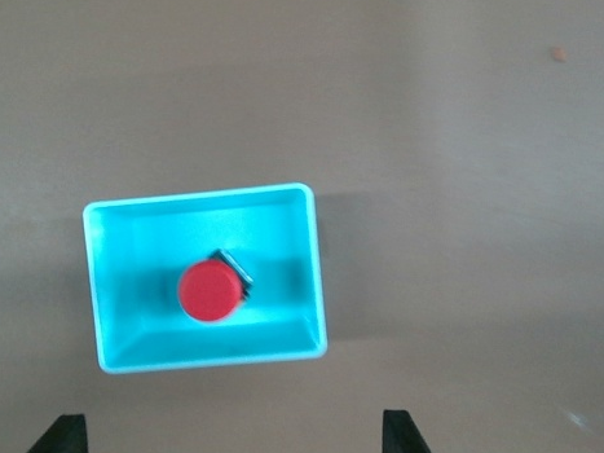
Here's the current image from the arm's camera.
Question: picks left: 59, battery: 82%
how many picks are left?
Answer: 59 picks

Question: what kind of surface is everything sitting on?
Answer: a plain, smooth greyish-brown surface

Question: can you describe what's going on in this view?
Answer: a bright blue rectangular tray sits on a plain greyish-brown surface, with a round red-topped object and something dark beside it inside. two dark gripper tips poke in at the bottom edge, and there's a tiny orange-brown speck near the top right.

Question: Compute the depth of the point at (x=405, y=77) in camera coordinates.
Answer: roughly 38.3 cm

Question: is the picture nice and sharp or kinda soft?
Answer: it's kinda soft and a little grainy, though the main shapes are still easy to make out.

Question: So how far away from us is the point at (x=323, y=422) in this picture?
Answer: roughly 38.7 cm

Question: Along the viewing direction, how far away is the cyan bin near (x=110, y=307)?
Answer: roughly 32.4 cm

